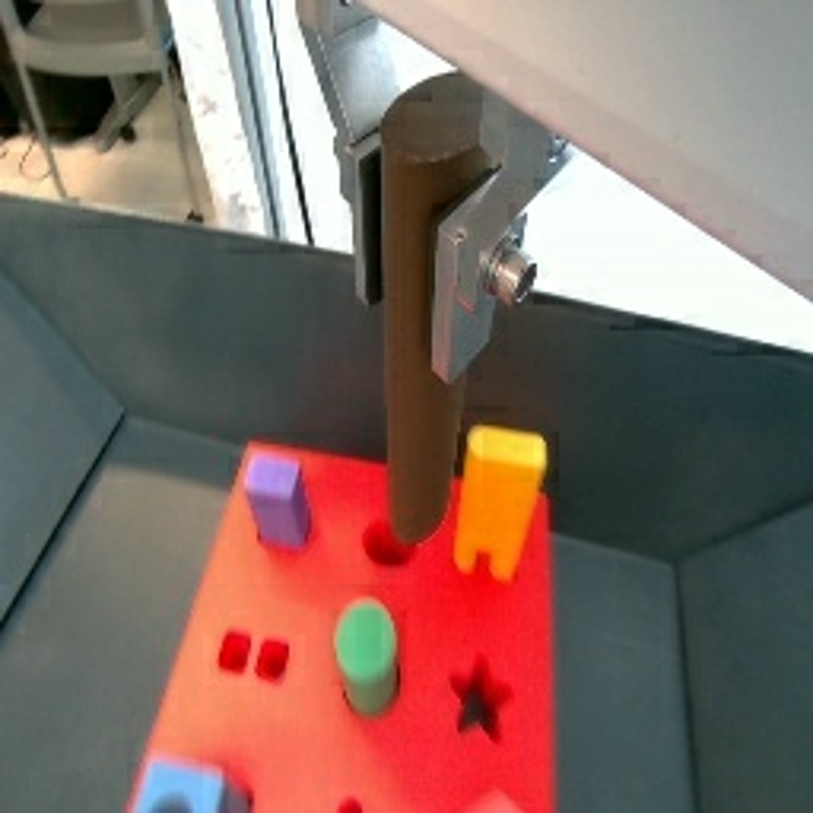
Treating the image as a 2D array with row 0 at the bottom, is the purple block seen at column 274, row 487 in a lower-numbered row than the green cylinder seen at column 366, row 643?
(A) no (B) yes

(A) no

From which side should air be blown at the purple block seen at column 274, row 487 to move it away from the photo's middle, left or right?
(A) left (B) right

(B) right

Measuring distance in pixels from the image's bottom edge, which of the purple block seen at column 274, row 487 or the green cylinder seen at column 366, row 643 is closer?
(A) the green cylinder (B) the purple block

(A) the green cylinder

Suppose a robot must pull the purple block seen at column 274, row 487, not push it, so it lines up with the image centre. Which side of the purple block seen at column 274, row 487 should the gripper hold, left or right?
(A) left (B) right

(B) right

